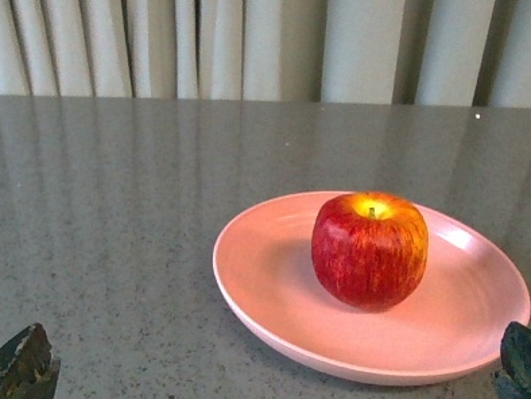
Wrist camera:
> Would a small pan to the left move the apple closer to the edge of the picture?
yes
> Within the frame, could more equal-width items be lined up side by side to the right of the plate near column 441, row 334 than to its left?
no
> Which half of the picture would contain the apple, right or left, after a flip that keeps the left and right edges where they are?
right
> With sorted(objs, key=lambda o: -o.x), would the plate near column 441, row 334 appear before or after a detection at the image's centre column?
before
